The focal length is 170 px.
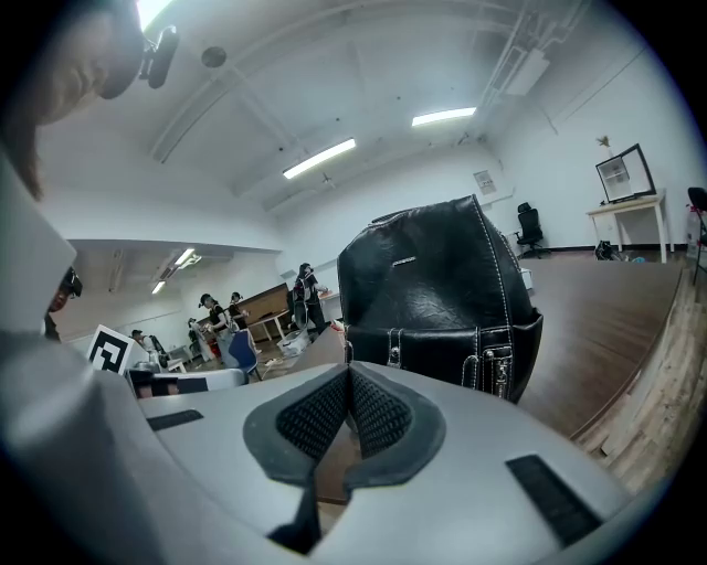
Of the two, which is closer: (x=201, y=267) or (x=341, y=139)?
(x=341, y=139)

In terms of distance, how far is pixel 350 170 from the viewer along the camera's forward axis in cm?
318.7

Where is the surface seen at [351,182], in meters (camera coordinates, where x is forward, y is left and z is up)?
(3.489, 0.008, 2.222)

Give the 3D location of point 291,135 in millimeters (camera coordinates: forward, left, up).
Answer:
(2048, 962, 2283)

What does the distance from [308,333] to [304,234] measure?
227.1cm

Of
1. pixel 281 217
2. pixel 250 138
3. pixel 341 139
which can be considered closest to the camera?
pixel 250 138

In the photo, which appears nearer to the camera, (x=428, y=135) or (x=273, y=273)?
(x=428, y=135)

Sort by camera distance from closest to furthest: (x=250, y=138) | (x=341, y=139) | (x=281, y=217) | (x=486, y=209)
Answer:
1. (x=250, y=138)
2. (x=341, y=139)
3. (x=486, y=209)
4. (x=281, y=217)

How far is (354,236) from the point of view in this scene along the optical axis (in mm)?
3586

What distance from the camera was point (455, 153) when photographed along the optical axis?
2925 mm

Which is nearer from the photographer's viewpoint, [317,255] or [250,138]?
[250,138]

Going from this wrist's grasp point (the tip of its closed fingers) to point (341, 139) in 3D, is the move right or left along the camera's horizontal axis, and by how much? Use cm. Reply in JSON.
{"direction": "left", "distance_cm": 17.7}

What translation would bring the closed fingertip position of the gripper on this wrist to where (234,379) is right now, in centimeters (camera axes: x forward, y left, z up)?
(3.3, 11.8, -5.3)

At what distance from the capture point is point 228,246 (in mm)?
2362

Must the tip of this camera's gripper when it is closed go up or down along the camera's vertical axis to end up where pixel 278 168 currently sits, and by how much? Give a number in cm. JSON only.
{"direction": "up", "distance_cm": 208.6}

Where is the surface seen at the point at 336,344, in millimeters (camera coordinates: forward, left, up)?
(641, 63, -262)

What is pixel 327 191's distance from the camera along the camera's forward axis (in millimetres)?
3608

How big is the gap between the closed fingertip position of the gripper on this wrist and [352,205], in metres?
3.828

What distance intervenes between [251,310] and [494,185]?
22.789ft

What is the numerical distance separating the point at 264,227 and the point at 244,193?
2.794 feet

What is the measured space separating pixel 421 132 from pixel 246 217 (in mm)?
3967

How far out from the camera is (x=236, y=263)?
13.543 feet

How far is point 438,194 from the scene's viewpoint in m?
3.129

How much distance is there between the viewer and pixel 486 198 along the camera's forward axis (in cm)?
289.8

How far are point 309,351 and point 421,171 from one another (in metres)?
4.050

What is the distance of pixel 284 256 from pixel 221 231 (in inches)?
68.53

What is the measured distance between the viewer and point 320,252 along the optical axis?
3754 millimetres
